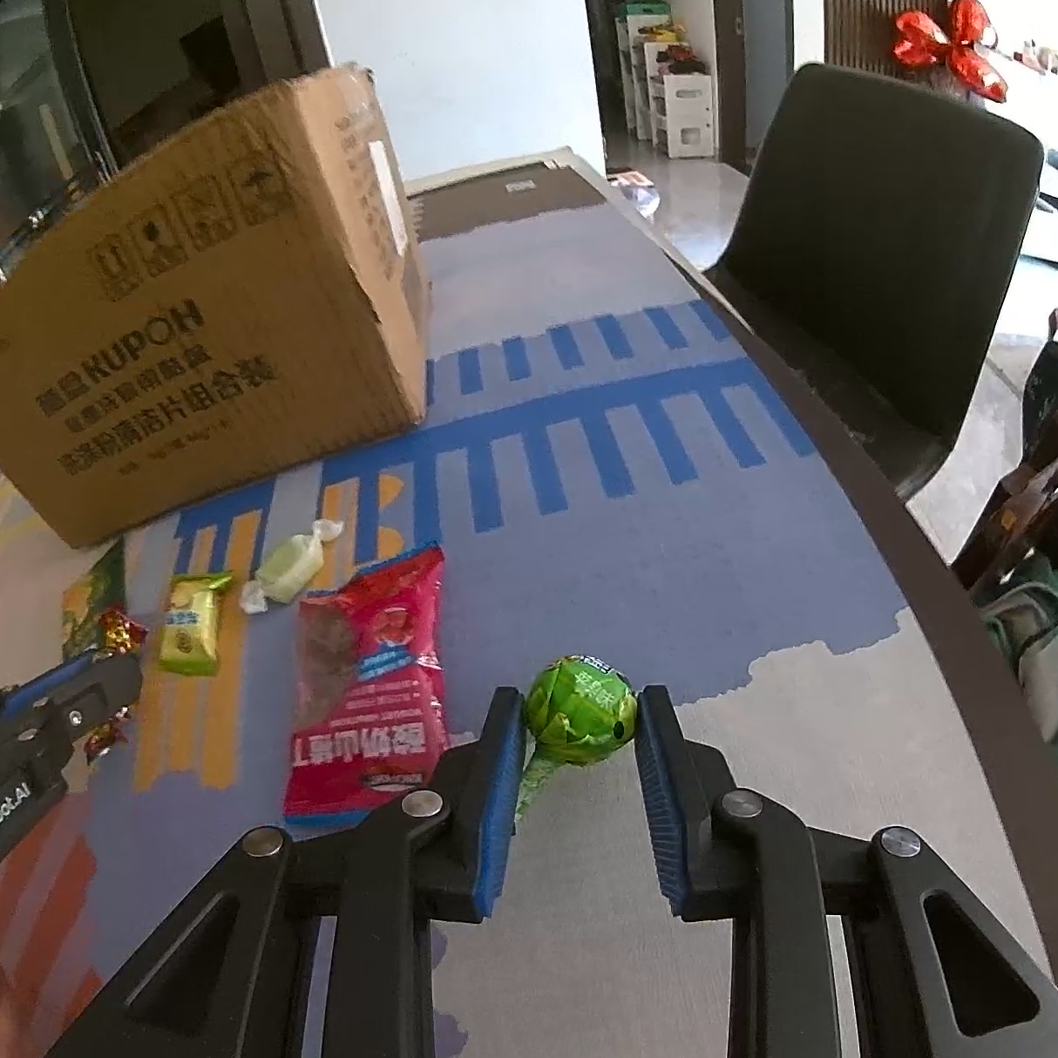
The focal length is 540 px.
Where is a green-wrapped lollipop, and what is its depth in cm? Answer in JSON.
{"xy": [579, 710], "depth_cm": 10.2}
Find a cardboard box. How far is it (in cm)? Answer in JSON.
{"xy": [215, 325], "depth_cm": 14.3}
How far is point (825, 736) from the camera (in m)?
0.128
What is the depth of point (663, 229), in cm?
195.6
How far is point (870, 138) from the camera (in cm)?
38.0
